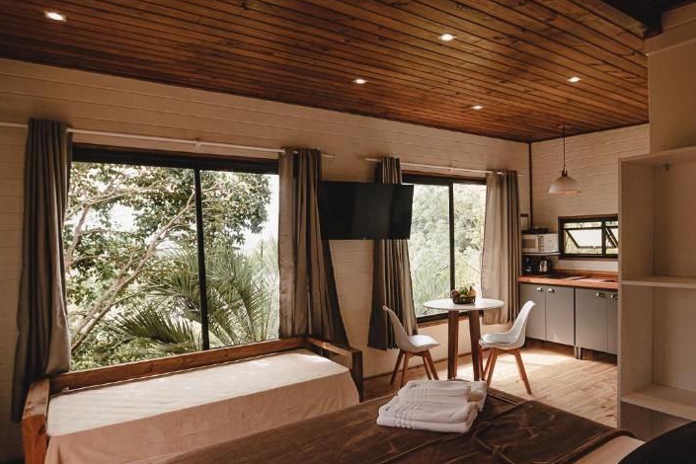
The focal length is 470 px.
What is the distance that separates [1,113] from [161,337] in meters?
1.91

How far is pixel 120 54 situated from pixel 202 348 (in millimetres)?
2282

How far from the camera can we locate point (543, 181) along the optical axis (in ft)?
20.3

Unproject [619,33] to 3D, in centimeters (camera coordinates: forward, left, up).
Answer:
(281, -165, 120)

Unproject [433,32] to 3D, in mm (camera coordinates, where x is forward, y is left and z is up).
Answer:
(2879, -525, 1186)

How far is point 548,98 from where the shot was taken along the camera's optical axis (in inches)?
165

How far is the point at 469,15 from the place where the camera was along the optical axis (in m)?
2.64

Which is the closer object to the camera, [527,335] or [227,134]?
[227,134]

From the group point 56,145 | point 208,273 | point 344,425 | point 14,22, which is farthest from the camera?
point 208,273

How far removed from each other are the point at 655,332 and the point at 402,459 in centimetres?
159

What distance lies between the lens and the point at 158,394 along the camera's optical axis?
10.5ft

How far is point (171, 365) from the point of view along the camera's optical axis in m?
3.79

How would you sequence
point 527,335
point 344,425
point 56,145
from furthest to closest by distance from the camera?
point 527,335 > point 56,145 > point 344,425

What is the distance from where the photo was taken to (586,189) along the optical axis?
567 centimetres

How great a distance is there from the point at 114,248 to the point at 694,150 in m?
3.94

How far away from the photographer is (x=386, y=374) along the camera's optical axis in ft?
16.2

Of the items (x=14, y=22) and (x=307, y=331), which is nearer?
(x=14, y=22)

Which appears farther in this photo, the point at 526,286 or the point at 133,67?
the point at 526,286

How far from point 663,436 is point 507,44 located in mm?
2524

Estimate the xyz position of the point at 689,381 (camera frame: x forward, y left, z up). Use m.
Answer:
(2.18, -1.73, -0.75)

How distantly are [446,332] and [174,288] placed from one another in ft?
10.1

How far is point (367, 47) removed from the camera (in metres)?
3.14

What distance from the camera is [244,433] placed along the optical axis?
3.09 meters
